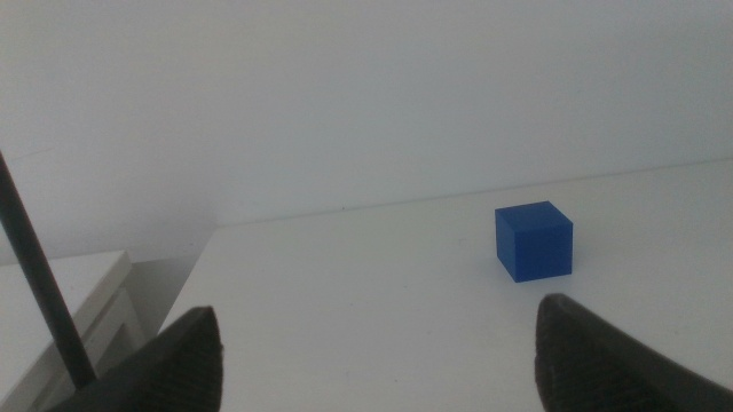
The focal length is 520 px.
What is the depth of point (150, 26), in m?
0.542
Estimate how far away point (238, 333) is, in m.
0.428
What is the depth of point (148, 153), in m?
0.594
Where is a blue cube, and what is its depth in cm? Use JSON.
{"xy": [534, 240], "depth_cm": 42.3}
